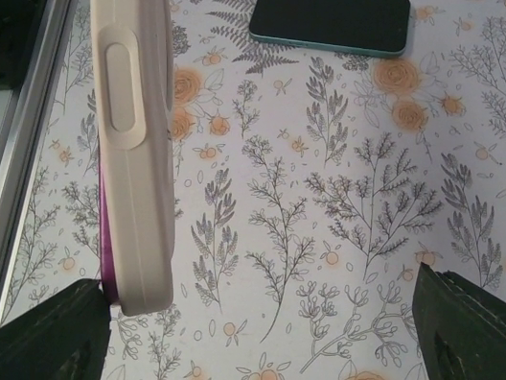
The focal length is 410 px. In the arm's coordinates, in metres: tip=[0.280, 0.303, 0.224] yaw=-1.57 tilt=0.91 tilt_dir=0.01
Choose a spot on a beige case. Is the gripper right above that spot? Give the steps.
Beige case: at (131, 25)
Where the gripper would land: (277, 339)
Gap right in the image ≈ -0.029 m
Gap up in the image ≈ 0.053 m
Image right, in the arm's axes = (cos(yaw), sin(yaw)) = (cos(-1.57), sin(-1.57)) = (0.001, -1.000)
Image up, in the arm's axes = (-sin(yaw), cos(yaw)) = (1.000, 0.001)
Move = gap right × image right + gap up × image up = -0.029 × (0.001, -1.000) + 0.053 × (1.000, 0.001) = (0.053, 0.029) m
Goal = tip + move = (0.280, 0.303) + (0.053, 0.029) = (0.333, 0.332) m
Distance to move = √(0.053² + 0.029²) = 0.060 m
Lined up (within 0.02 m)? 0.060 ≥ 0.02, so no
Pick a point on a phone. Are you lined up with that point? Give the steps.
Phone: at (339, 20)
Where the gripper would land: (277, 339)
Gap right in the image ≈ 0.062 m
Gap up in the image ≈ 0.274 m
Image right, in the arm's axes = (cos(yaw), sin(yaw)) = (cos(-1.57), sin(-1.57)) = (0.001, -1.000)
Image up, in the arm's axes = (-sin(yaw), cos(yaw)) = (1.000, 0.001)
Move = gap right × image right + gap up × image up = 0.062 × (0.001, -1.000) + 0.274 × (1.000, 0.001) = (0.274, -0.062) m
Goal = tip + move = (0.280, 0.303) + (0.274, -0.062) = (0.554, 0.241) m
Distance to move = √(0.274² + (-0.062)²) = 0.281 m
Lined up (within 0.02 m)? 0.281 ≥ 0.02, so no
